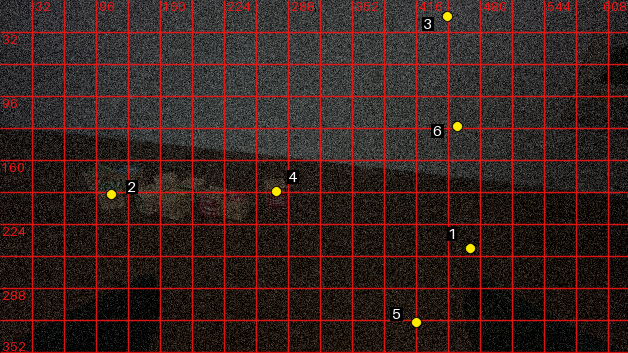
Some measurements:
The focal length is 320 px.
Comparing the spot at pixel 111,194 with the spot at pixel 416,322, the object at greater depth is the spot at pixel 111,194.
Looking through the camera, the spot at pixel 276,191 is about 46.6 centimeters away.
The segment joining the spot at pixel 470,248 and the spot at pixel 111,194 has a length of 48.9 centimeters.
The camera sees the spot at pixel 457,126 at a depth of 56.2 centimeters.
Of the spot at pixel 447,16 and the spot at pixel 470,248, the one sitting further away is the spot at pixel 447,16.
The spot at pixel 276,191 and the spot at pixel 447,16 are 37.9 centimeters apart.
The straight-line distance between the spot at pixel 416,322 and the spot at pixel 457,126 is 37.9 centimeters.
